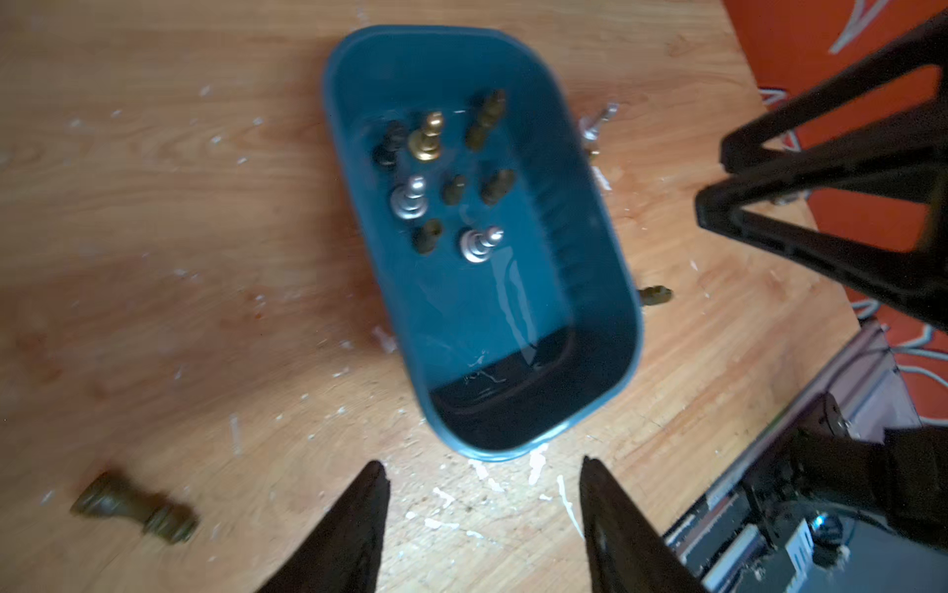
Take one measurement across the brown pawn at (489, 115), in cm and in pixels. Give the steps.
Real size ≈ 5.2 cm
Opposite edges: (470, 150), (503, 91)
Size in pixels = √((503 - 470)² + (150 - 91)²) = 68 px
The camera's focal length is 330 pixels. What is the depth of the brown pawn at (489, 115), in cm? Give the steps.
Depth = focal length × real size / size in pixels = 330 × 5.2 / 68 = 25.2 cm
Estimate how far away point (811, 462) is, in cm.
34.6
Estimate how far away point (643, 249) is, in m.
0.341
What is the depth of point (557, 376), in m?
0.257
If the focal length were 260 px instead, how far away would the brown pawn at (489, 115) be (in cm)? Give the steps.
Depth = focal length × real size / size in pixels = 260 × 5.2 / 68 = 19.9 cm
